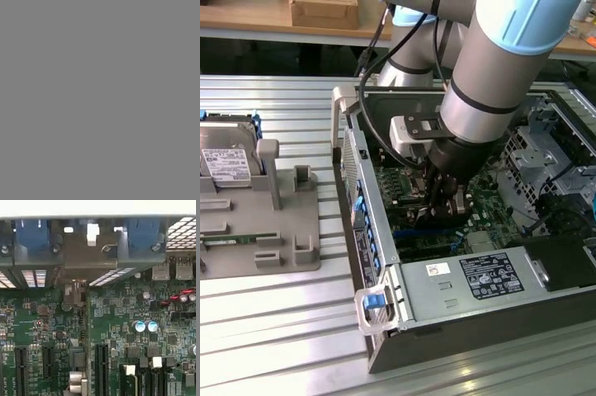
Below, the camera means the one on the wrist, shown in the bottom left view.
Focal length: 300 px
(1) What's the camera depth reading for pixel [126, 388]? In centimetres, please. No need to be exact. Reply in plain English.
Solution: 22 centimeters or so.
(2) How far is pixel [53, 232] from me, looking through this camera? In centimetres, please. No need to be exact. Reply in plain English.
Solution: About 12 centimeters.
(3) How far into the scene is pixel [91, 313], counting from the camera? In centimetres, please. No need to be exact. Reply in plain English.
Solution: Looks like 23 centimeters.
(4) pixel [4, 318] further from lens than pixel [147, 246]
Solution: Yep
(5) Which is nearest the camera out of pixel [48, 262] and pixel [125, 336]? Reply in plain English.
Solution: Pixel [48, 262] is nearer the lens.
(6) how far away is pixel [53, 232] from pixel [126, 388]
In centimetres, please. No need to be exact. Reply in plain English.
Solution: Somewhere around 15 centimeters.
